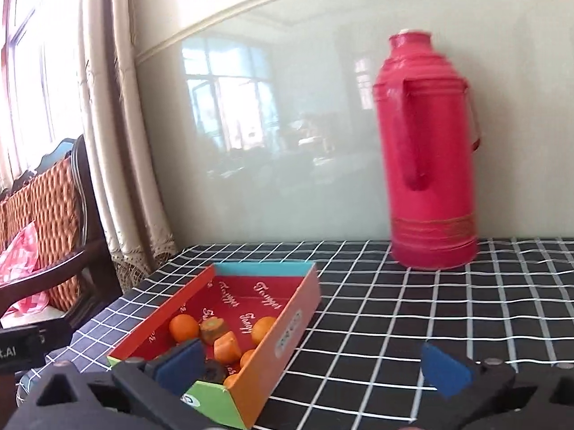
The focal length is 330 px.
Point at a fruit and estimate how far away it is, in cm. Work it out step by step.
Pixel: (215, 344)
Opposite edges: (221, 337), (232, 364)
Size in pixels = sqrt((232 - 221)^2 + (364 - 337)^2) = 29 px
Actual size ≈ 3.1 cm
Distance = focal length * actual size / size in pixels = 330 * 3.1 / 29 = 35.3 cm
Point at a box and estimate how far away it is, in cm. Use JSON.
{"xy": [294, 317], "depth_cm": 35.6}
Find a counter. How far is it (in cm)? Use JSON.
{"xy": [502, 317], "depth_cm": 33.7}
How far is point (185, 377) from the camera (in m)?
0.11
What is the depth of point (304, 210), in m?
0.68
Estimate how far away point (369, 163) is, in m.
0.59
